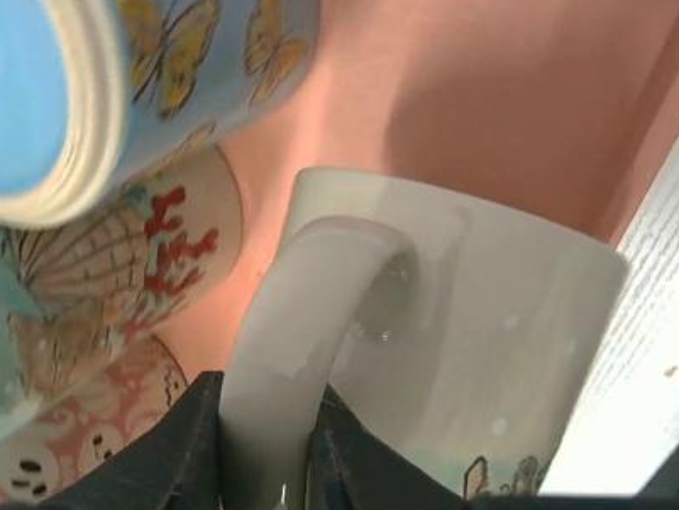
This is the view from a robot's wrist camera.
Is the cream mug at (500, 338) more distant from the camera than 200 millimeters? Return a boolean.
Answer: False
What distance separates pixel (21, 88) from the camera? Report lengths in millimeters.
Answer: 142
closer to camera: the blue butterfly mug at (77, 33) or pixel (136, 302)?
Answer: blue butterfly mug at (77, 33)
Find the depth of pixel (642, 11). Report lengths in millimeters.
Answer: 198
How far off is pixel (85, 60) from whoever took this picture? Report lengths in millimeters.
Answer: 135
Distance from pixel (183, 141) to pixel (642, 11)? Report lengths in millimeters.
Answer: 133
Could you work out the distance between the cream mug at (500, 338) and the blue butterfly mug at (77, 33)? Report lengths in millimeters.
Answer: 106
